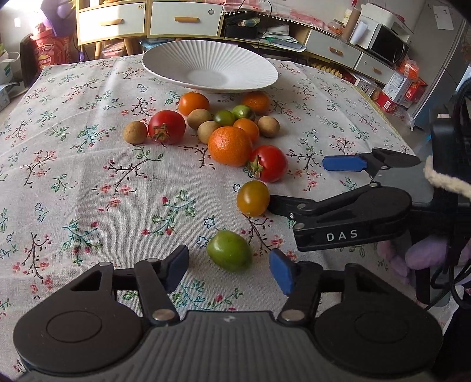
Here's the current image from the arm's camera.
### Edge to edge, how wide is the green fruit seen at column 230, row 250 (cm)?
Somewhere near 3.3 cm.

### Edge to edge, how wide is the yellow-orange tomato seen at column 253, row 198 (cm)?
Somewhere near 2.8 cm.

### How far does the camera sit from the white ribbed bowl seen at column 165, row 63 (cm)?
Its depth is about 28.7 cm.

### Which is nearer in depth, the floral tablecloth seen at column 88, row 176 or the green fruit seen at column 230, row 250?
The nearer one is the green fruit.

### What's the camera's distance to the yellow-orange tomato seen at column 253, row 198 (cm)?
17.8 cm.

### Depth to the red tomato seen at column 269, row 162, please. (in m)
That's 0.199 m.

